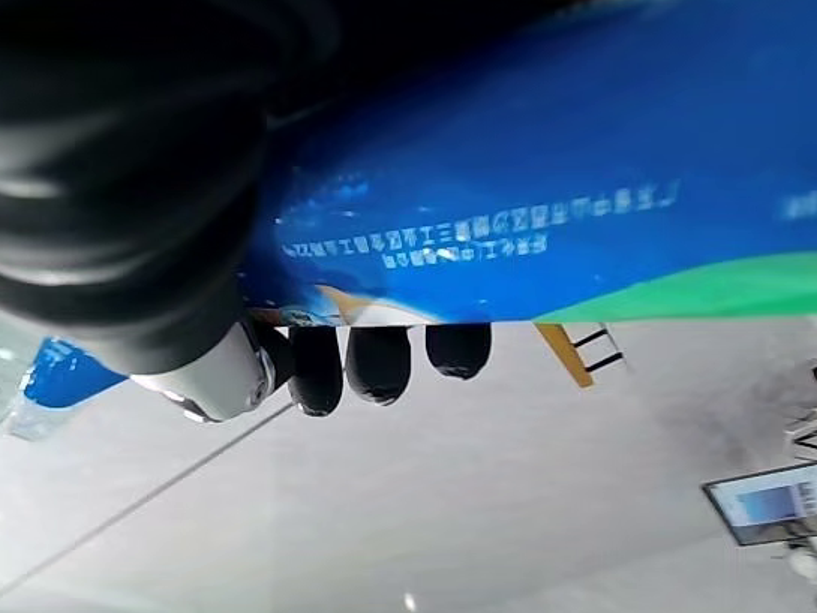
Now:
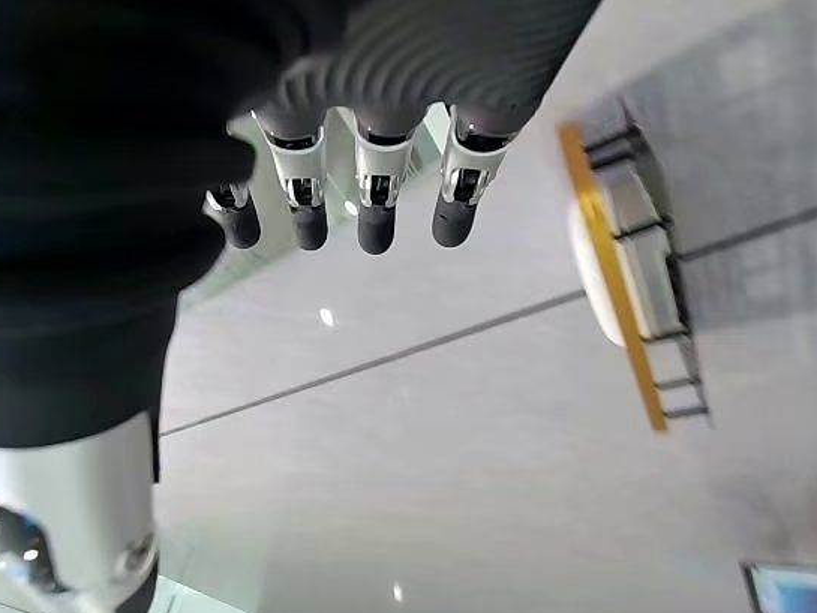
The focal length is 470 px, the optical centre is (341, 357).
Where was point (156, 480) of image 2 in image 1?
moved
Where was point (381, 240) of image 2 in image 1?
moved
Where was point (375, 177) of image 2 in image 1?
moved
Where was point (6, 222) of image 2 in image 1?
on the gripper
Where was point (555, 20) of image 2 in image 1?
on the gripper
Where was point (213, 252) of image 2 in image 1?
on the gripper
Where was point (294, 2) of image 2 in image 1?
on the gripper
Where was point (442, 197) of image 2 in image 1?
moved
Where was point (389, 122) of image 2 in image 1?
moved
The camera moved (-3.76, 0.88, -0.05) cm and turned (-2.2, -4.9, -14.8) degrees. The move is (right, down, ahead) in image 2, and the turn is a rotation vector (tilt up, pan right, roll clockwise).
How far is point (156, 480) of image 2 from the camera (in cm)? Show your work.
Same point in image 1: it moved, so can't triangulate
Estimated depth: about 10.1 cm
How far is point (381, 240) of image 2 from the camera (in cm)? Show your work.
Same point in image 1: it moved, so can't triangulate
Estimated depth: about 20.6 cm
